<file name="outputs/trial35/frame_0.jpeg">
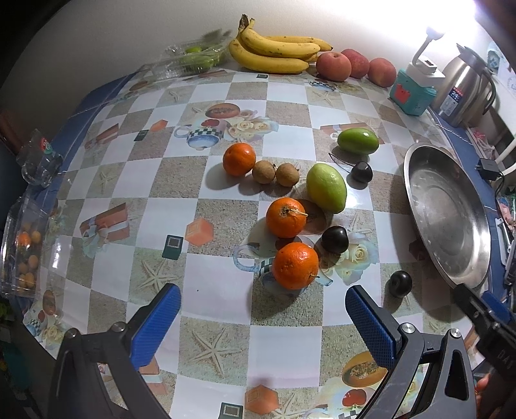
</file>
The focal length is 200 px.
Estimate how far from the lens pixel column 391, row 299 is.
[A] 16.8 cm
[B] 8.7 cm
[A] 16.8 cm
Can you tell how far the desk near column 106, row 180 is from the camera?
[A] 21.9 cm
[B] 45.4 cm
[A] 21.9 cm
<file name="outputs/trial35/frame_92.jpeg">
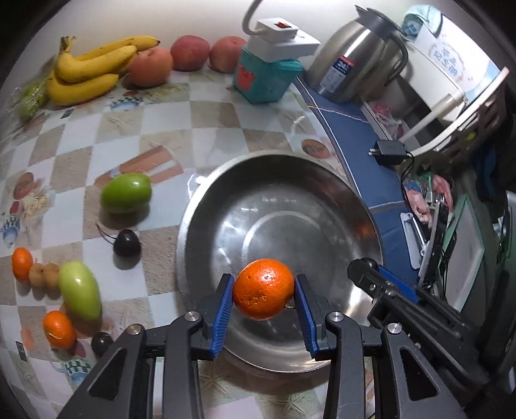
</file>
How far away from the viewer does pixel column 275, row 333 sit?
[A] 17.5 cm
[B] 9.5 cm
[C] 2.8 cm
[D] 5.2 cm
[A] 17.5 cm
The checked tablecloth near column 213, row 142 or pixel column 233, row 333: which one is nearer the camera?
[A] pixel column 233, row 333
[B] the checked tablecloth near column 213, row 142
[A] pixel column 233, row 333
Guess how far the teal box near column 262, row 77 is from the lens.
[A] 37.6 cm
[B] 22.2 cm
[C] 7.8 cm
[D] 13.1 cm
[B] 22.2 cm
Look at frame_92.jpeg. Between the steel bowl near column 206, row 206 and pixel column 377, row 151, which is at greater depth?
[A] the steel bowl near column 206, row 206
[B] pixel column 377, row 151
[B] pixel column 377, row 151
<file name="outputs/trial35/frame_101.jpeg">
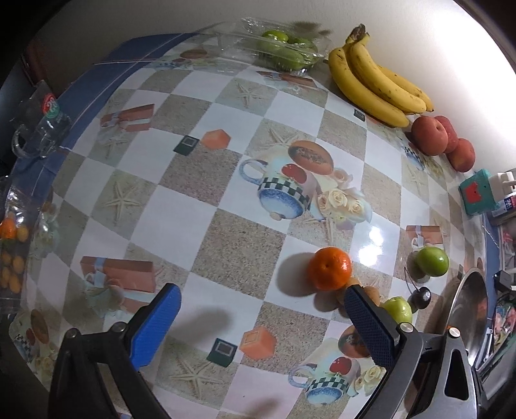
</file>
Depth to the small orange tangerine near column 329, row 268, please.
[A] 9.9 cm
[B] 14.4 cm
[B] 14.4 cm
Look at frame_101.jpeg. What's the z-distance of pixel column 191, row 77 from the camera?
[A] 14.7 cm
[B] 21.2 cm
[B] 21.2 cm
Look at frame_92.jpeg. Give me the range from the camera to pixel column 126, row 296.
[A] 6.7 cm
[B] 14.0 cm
[B] 14.0 cm
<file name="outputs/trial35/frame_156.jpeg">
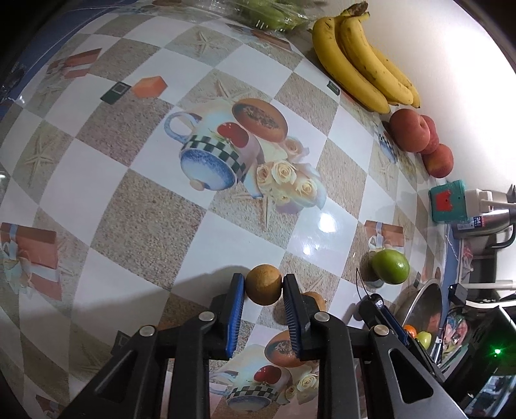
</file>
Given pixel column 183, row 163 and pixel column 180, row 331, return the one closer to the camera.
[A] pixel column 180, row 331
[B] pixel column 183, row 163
[A] pixel column 180, row 331
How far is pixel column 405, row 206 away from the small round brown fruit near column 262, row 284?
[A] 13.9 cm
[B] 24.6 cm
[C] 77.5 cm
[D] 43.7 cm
[B] 24.6 cm
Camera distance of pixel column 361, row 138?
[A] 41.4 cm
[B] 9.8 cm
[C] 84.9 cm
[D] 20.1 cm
[D] 20.1 cm
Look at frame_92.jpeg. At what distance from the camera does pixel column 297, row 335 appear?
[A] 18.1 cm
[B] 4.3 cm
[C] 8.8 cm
[A] 18.1 cm
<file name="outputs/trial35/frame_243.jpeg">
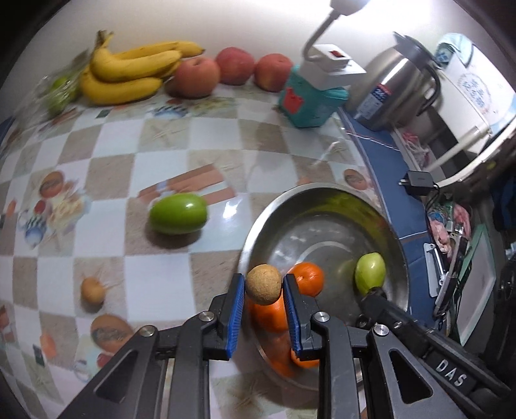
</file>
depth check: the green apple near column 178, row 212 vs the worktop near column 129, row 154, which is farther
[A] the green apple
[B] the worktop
[B] the worktop
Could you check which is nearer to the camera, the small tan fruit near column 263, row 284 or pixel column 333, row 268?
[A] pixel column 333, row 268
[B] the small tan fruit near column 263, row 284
[B] the small tan fruit near column 263, row 284
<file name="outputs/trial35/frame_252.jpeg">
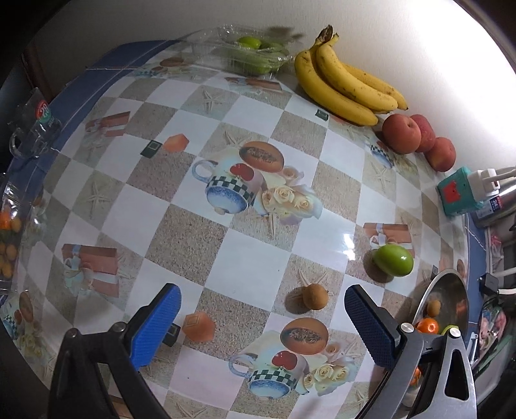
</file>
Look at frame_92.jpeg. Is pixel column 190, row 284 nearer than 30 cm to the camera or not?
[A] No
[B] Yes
[B] Yes
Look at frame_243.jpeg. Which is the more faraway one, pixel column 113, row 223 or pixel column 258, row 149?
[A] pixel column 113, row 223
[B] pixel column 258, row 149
[B] pixel column 258, row 149
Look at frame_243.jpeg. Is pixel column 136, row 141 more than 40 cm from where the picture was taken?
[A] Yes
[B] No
[B] No
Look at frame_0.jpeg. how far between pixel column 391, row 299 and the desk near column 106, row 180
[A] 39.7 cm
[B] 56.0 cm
[A] 39.7 cm
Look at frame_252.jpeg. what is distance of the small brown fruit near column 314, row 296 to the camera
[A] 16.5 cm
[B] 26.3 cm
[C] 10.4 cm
[A] 16.5 cm
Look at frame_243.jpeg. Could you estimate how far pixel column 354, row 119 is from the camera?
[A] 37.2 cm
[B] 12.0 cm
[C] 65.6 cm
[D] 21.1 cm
[A] 37.2 cm
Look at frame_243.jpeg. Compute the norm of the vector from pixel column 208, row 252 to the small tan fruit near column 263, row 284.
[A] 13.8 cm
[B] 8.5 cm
[B] 8.5 cm
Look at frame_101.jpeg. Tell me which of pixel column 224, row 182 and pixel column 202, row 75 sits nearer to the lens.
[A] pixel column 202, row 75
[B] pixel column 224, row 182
[B] pixel column 224, row 182
